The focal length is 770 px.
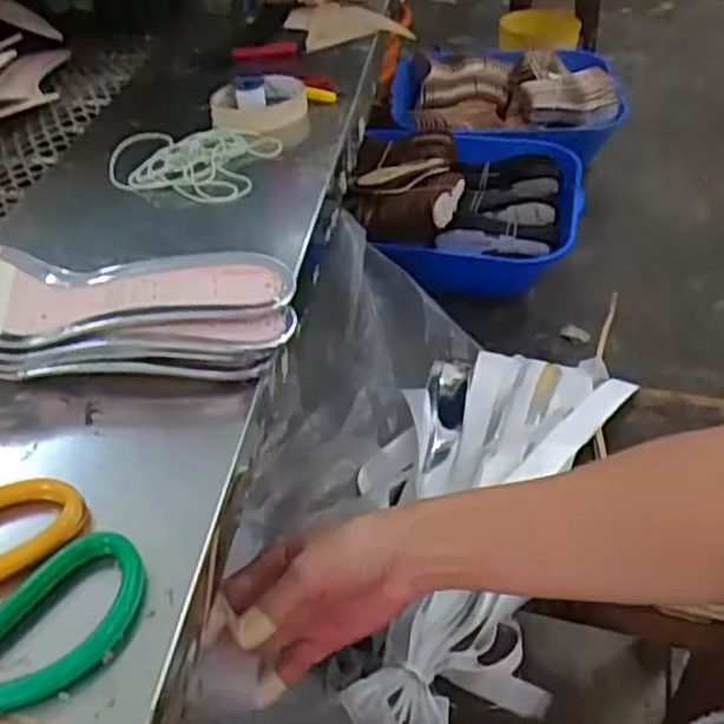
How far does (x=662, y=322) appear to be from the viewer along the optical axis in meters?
1.580

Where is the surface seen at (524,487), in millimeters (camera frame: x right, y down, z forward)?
(85, 66, 405)

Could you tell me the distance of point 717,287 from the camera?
169.4cm

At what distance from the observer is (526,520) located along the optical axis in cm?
39.1

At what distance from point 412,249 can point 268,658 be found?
43.56 inches

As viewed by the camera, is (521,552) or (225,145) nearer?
(521,552)

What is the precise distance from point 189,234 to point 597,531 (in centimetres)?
36.1

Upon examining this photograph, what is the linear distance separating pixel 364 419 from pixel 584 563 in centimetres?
76.7

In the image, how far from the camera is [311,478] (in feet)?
3.485

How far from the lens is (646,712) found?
0.972 meters

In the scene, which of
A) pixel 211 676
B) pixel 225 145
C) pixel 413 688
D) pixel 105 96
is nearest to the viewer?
pixel 211 676

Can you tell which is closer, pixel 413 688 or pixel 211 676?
pixel 211 676

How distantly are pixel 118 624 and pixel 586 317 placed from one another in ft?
4.607

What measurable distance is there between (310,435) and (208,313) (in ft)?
2.644

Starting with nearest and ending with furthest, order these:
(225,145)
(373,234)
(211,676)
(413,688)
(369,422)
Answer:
(211,676) < (413,688) < (225,145) < (369,422) < (373,234)

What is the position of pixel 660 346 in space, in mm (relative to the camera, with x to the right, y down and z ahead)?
(599, -32, 1539)

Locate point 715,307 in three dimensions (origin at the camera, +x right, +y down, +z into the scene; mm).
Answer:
(762, -118, 1657)

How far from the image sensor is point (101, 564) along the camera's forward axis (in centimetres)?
33.7

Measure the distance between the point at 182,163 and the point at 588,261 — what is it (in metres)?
1.149

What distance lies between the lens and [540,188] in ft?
5.470

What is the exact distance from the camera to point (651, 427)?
727 millimetres

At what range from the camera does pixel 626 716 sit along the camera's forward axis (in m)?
0.972

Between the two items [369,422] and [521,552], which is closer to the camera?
[521,552]
